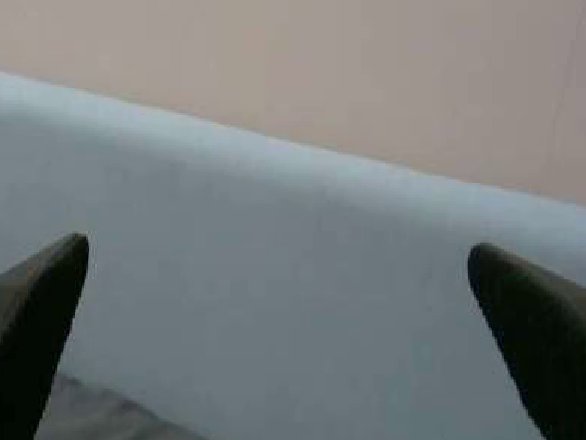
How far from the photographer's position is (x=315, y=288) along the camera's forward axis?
2.261 feet

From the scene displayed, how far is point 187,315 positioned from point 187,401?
4.44 inches

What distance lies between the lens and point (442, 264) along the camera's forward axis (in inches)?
25.28

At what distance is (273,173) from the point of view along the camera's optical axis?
27.62 inches

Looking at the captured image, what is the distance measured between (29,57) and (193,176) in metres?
0.46

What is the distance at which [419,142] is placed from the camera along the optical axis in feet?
2.50

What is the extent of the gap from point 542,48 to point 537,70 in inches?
0.87

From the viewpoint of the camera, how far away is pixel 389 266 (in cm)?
65.9

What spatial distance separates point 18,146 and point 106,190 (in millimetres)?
193

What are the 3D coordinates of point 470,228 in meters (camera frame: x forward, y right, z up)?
(0.638, 0.220, -0.010)

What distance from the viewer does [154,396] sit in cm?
78.7

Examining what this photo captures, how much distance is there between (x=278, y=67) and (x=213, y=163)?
172mm

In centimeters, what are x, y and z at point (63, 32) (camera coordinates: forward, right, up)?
(88.4, -43.7, 26.8)

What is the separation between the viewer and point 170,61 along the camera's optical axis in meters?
0.84

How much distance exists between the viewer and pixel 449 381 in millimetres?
652

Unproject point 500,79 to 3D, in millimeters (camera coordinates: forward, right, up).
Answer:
(724, 287, 146)

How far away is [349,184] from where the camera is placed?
2.234ft

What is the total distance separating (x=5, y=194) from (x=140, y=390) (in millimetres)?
369
